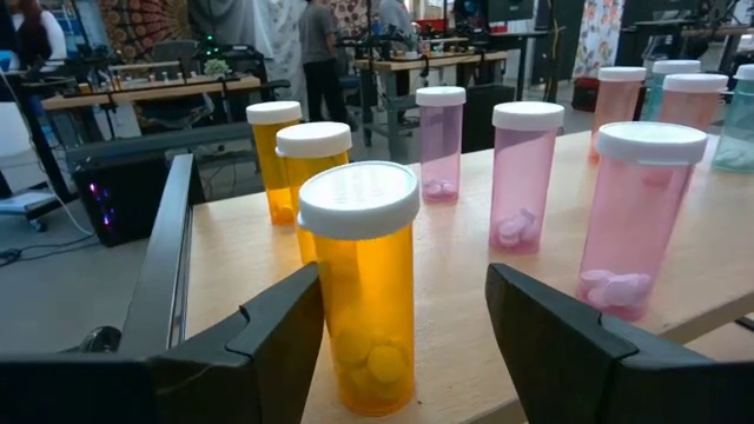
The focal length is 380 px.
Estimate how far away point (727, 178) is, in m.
0.22
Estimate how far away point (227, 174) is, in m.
2.85
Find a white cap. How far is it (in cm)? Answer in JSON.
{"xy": [359, 198], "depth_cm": 7.6}
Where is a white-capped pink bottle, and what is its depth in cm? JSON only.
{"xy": [692, 90], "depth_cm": 19.7}
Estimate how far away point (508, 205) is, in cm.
15.6
